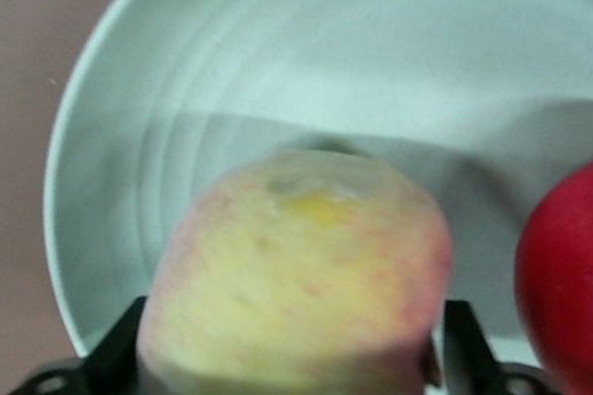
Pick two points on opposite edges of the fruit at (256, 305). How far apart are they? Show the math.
True span ~ 6.5 cm
Endpoints: (146, 305), (440, 305)
Span in pixels = 440 - 146 = 294 px
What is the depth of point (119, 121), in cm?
15.4
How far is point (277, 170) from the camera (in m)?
0.13
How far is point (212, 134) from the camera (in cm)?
16.2
